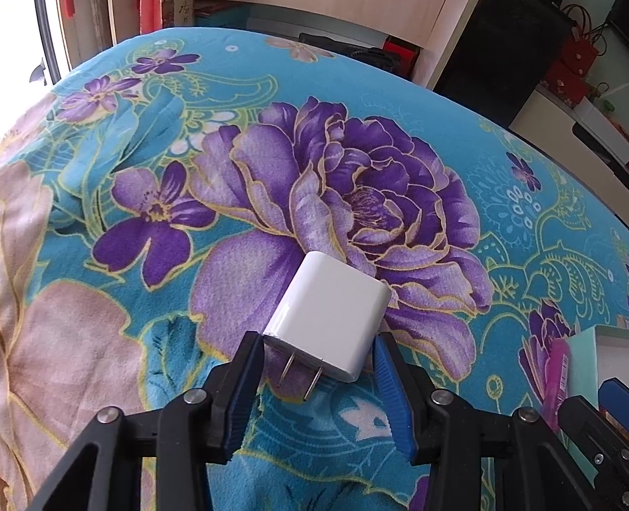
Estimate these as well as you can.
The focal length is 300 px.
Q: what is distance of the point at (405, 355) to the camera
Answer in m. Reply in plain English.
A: Approximately 0.136m.
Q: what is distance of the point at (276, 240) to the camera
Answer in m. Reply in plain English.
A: Approximately 0.152m.
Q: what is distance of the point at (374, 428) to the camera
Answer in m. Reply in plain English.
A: Approximately 0.115m.
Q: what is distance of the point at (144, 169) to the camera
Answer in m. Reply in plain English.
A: Approximately 0.153m.
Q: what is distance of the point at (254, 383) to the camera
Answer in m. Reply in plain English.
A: Approximately 0.096m.
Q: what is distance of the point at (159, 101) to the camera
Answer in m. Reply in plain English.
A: Approximately 0.190m.
